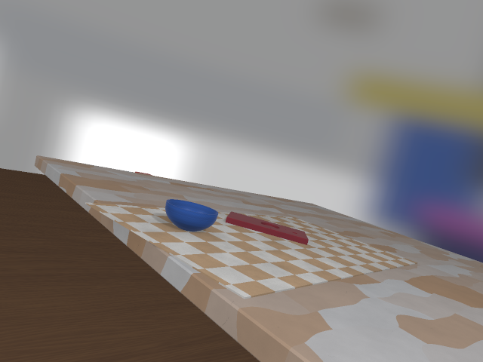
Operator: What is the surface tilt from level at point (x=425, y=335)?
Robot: About 0 degrees
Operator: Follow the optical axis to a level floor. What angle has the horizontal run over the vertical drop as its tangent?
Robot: About 86 degrees
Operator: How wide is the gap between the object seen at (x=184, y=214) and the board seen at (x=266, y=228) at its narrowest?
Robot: About 0.101 m
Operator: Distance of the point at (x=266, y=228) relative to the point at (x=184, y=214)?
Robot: About 0.215 m
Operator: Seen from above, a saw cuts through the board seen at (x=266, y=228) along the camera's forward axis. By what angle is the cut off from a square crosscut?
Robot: About 5 degrees
